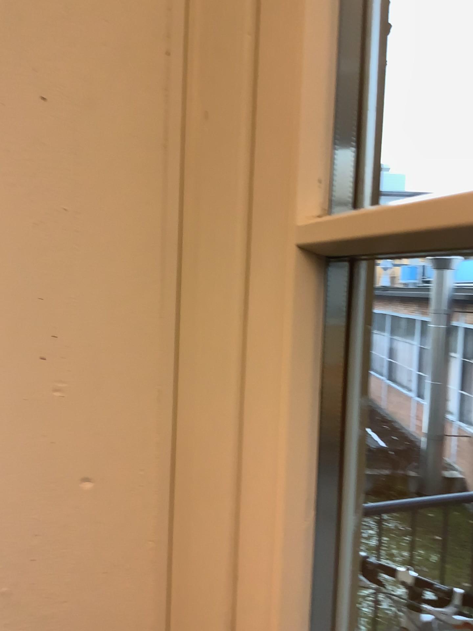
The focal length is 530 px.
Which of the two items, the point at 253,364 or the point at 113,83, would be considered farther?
the point at 113,83

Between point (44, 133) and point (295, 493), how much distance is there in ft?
1.45

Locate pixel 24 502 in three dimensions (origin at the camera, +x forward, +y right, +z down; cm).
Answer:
(57, -23, 21)

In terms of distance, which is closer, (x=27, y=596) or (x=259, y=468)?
(x=259, y=468)

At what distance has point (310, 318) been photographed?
1.34 feet

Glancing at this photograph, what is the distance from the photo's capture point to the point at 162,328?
62 cm

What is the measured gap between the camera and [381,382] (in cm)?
76

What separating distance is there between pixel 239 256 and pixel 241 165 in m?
0.08

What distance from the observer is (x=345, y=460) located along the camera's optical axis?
0.44 metres

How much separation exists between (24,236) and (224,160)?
0.23m

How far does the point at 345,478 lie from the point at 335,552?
0.06 m

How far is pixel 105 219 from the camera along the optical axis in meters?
0.59

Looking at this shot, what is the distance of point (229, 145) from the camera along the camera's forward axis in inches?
19.9

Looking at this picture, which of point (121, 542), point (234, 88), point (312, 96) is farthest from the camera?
point (121, 542)

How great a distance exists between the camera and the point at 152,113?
1.99 feet

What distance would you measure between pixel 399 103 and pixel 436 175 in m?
0.12

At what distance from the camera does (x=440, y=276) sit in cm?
78

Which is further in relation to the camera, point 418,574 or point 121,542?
point 418,574

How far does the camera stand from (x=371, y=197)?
480mm

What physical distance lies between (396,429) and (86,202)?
0.53m

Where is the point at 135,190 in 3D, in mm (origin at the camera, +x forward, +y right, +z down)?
(603, -115, -136)

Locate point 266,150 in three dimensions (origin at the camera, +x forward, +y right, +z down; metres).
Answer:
(0.45, 0.03, -0.14)

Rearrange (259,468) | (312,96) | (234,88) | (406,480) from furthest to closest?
(406,480) → (234,88) → (259,468) → (312,96)
